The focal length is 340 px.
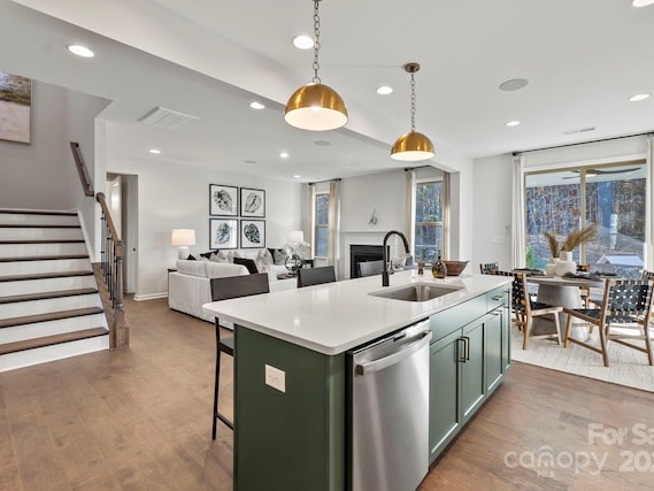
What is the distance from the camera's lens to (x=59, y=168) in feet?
19.6

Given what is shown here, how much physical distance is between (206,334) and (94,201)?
2213 millimetres

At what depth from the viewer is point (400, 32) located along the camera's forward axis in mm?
2431

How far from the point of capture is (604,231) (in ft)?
16.5

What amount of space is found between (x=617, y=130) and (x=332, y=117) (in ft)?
15.3

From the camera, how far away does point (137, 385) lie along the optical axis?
2.87 m

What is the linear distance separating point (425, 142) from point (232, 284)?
5.97 feet

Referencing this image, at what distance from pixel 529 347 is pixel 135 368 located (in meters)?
4.09

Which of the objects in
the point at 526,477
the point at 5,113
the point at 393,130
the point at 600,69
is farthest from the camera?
the point at 5,113

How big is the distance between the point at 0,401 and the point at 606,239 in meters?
7.23

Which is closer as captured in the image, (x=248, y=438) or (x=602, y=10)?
(x=248, y=438)

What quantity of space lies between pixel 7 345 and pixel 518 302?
5265 mm

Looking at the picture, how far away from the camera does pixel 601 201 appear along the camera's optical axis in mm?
5046

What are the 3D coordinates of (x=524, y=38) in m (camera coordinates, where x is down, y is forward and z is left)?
(-1.54, 2.47, -1.47)

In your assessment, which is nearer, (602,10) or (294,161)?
(602,10)

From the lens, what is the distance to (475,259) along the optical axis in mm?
6256

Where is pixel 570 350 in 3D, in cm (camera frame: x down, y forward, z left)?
(115, 362, -268)

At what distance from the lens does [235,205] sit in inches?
319

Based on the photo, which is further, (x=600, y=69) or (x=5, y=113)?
(x=5, y=113)

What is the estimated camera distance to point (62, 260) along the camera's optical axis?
14.2 ft

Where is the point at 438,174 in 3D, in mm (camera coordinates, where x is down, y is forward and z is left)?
(-1424, 6699, -2239)

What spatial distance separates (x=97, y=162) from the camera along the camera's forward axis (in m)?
4.42

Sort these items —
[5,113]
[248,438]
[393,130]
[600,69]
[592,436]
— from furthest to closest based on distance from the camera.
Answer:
[5,113] → [393,130] → [600,69] → [592,436] → [248,438]
